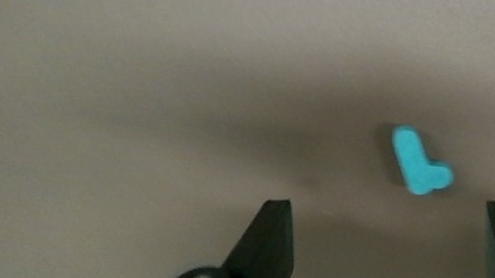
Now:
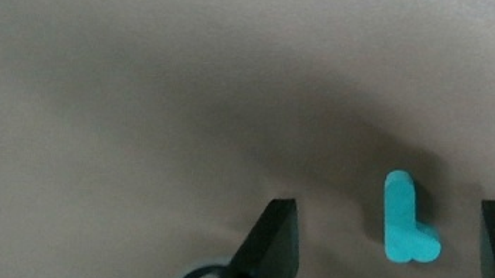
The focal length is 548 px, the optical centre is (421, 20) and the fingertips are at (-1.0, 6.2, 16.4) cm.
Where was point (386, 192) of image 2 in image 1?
[397, 143]
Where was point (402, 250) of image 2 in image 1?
[421, 184]
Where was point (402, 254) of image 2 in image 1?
[421, 187]
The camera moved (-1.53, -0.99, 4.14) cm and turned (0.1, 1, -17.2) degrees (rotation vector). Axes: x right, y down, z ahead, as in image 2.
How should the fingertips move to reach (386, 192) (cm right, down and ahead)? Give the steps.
Same point in image 1: (397, 143)
Lens distortion: small
Corrected for the turn = (397, 143) rotated by (-0.1, -1, 17.2) degrees = (352, 130)
Parallax in y = 130 - 192 = -62 px
Pixels from centre = 130 - 20 = 110 px
Depth = (focal length × move down - pixels from centre × move ahead) / parallax = (548 × (-0.99) - 110 × 4.14) / (-62) = (-542.52 - 455.4) / (-62) = -997.92 / (-62) = 16.1 cm
Right of the camera = (x - centre x) × depth / focal length = (386 - 421) × 16.1 / 548 = -1.0 cm
Down from the camera = (y - centre y) × depth / focal length = (192 - 20) × 16.1 / 548 = 5.1 cm
From the fingertips = (right, down, depth) - fingertips = (-1.0, 5.1, 16.1) - (-1.0, 6.2, 16.4) = (0.0, -1.1, -0.3) cm
Would closing now pinch that exact spot? maybe
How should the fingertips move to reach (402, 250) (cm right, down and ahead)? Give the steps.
Same point in image 1: (421, 184)
Lens distortion: small
Corrected for the turn = (421, 184) rotated by (-0.1, -1, 17.2) degrees = (363, 176)
Parallax in y = 176 - 250 = -74 px
Pixels from centre = 176 - 20 = 156 px
Depth = (focal length × move down - pixels from centre × move ahead) / parallax = (548 × (-0.99) - 156 × 4.14) / (-74) = (-542.52 - 645.84) / (-74) = -1188.36 / (-74) = 16.1 cm
Right of the camera = (x - centre x) × depth / focal length = (402 - 421) × 16.1 / 548 = -0.6 cm
Down from the camera = (y - centre y) × depth / focal length = (250 - 20) × 16.1 / 548 = 6.8 cm
From the fingertips = (right, down, depth) - fingertips = (-0.6, 6.8, 16.1) - (-1.0, 6.2, 16.4) = (0.4, 0.6, -0.3) cm
Would closing now pinch that exact spot? yes
